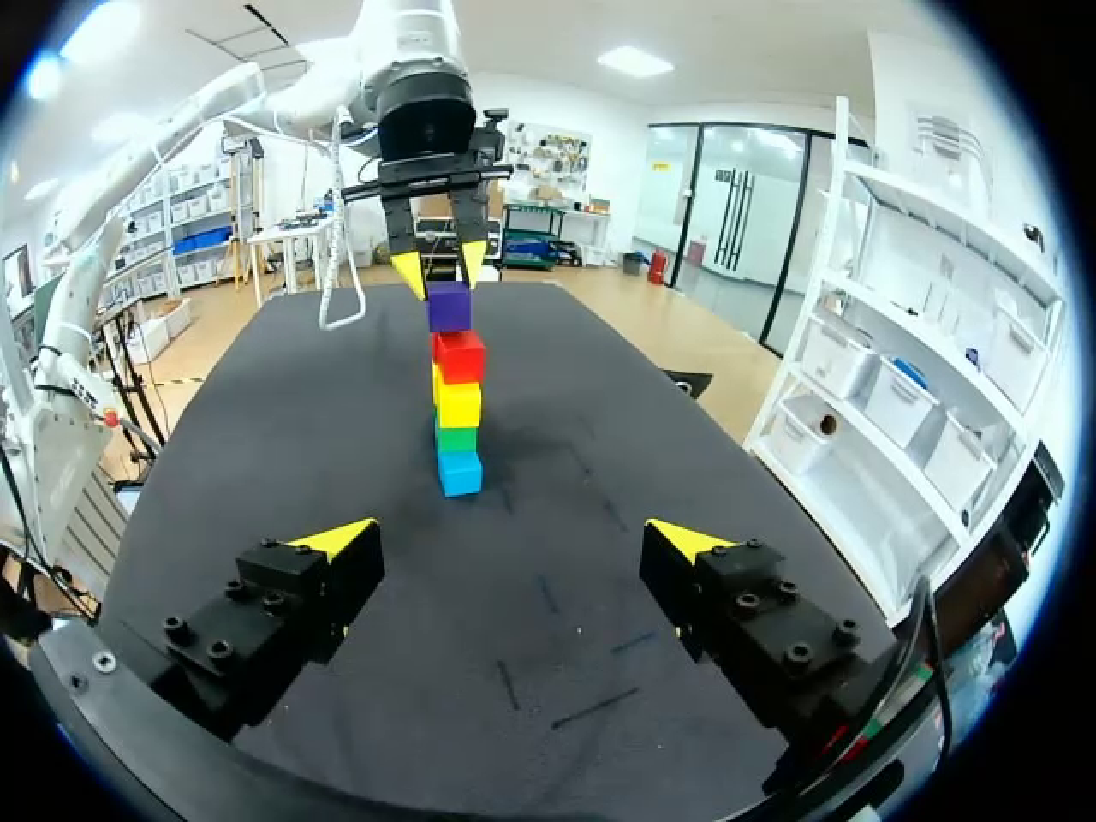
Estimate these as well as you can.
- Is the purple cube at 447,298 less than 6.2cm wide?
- Yes
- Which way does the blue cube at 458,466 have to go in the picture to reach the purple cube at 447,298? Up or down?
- Up
